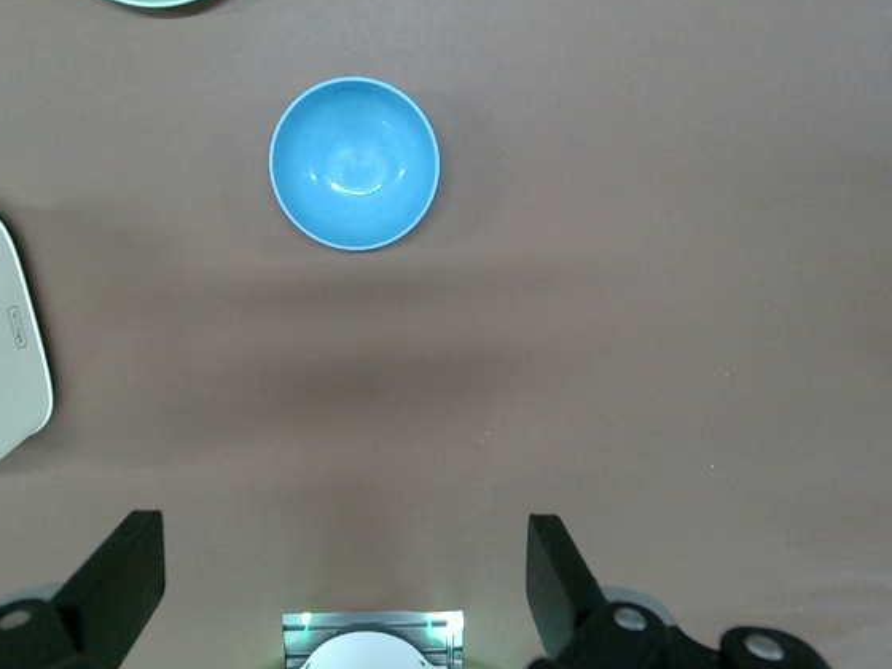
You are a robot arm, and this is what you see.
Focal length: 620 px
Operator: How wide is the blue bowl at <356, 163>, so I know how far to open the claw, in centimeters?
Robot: 13.8cm
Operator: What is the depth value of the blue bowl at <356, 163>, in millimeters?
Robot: Roughly 528mm from the viewpoint.
